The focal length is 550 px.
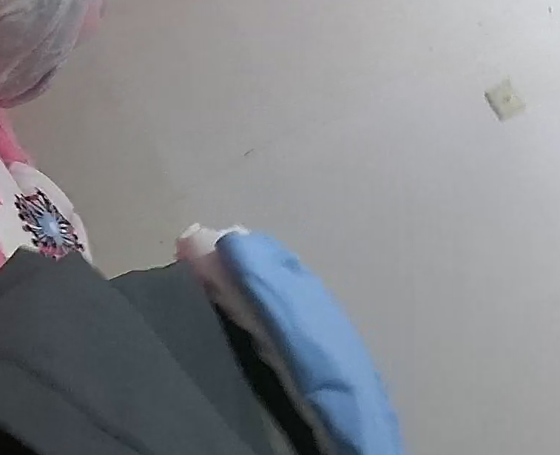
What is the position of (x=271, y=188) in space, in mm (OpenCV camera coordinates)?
(-20, -103, 1442)

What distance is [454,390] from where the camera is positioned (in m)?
1.349

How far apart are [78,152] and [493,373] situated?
1.285 m

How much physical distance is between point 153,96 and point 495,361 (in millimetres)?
1167

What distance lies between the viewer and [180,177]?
145.9 cm

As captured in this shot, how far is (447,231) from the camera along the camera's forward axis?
1.402 m

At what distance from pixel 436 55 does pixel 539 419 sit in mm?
1025

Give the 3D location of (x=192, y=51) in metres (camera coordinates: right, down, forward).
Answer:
(-0.232, -0.508, 1.496)

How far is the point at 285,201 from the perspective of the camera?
56.56 inches

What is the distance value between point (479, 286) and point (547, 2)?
2.963 feet

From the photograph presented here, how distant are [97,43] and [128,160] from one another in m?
0.399

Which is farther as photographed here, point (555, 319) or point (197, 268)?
point (555, 319)

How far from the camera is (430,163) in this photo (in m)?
1.421

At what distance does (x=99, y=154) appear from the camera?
4.832 feet

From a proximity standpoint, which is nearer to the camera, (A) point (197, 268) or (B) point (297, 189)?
(A) point (197, 268)

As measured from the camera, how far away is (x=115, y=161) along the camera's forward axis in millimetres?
1468

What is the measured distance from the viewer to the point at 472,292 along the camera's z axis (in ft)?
4.516

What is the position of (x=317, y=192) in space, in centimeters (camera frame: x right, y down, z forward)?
(9.9, -9.2, 143.4)

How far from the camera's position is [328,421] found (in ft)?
1.038

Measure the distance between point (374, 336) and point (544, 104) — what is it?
0.821 meters
